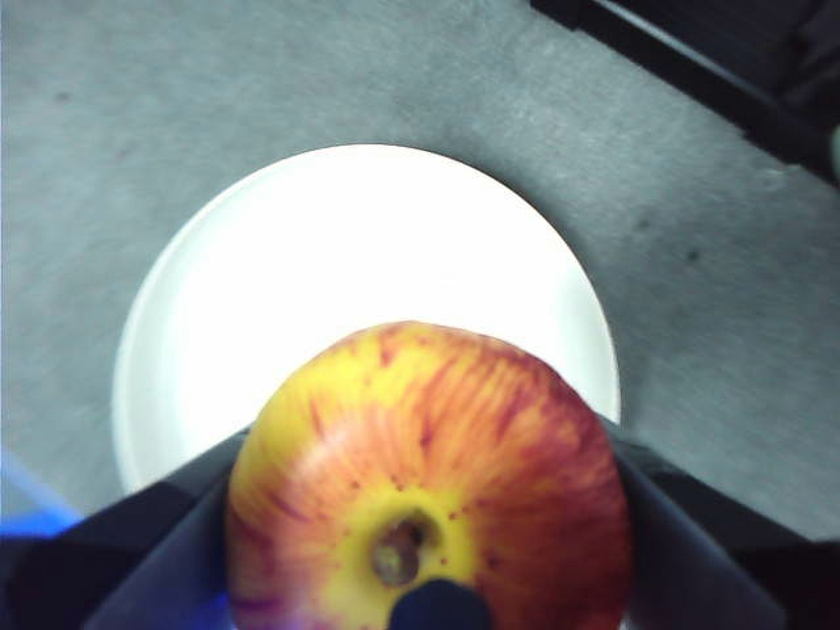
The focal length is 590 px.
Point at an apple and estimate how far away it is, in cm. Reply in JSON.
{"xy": [424, 453], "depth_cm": 8.1}
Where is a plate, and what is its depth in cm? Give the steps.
Pixel: (336, 242)
Edge pixels: (122, 334), (582, 268)
Span in the image = sqrt((582 - 122)^2 + (334 - 268)^2) = 465 px
Actual span: about 19.0 cm
Depth = focal length * actual span / span in the image = 590 * 19.0 / 465 = 24.1 cm
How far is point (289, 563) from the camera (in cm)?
8.2
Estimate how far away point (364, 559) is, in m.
0.08
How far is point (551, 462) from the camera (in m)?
0.08
